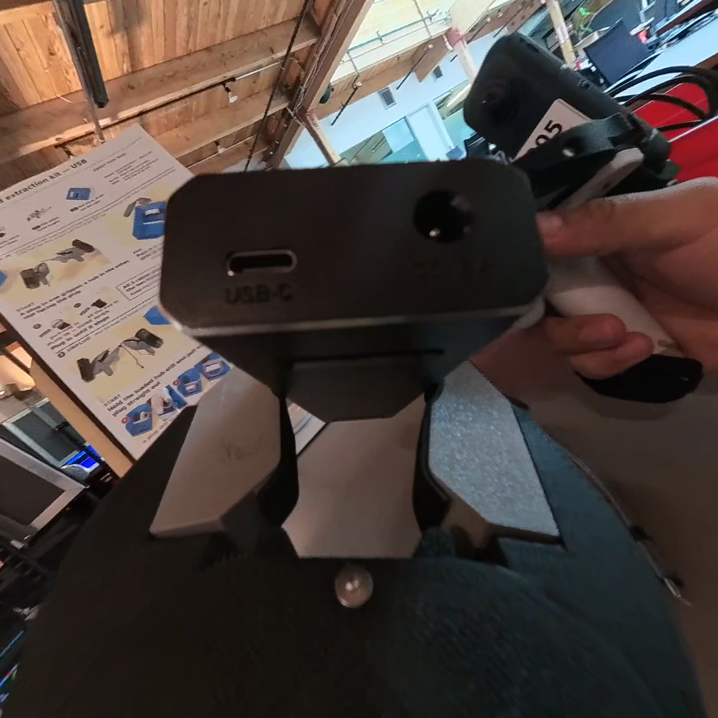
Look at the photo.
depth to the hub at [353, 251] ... 4.9 cm
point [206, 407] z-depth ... 9.0 cm
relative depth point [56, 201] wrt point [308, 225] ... 36.2 cm
